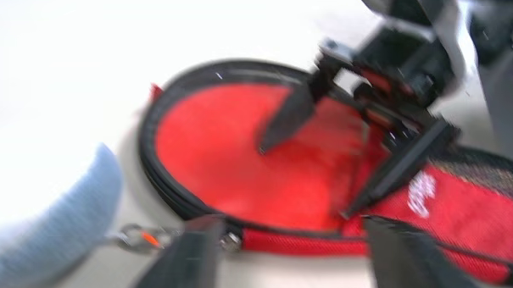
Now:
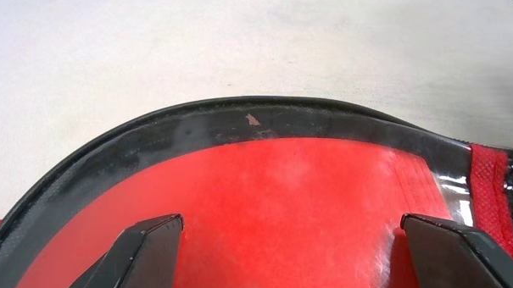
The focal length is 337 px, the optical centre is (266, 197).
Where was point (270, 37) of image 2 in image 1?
[301, 39]
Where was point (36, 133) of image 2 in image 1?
[153, 61]
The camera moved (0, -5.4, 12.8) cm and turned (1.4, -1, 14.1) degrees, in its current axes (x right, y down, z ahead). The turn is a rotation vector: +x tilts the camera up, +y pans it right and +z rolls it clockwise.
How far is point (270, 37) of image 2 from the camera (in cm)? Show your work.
Match in image 1: (301, 39)
Lens distortion: small
Corrected for the turn = (301, 39) rotated by (-1.4, 1, -14.1) degrees = (268, 44)
Disparity in y = 44 - 37 = 7 px, too small to triangulate
Estimated depth ≈ 24.2 cm
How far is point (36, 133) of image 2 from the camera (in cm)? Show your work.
Match in image 1: (153, 61)
Lens distortion: small
Corrected for the turn = (153, 61) rotated by (-1.4, 1, -14.1) degrees = (132, 102)
Disparity in x = 132 - 36 = 96 px
Pixels from centre = 132 - 266 = -134 px
Depth = (focal length × move right - pixels from centre × move ahead) / disparity = (337 × 0 - (-134) × 12.8) / 96 = (0 - (-1715.2)) / 96 = 1715.2 / 96 = 17.9 cm
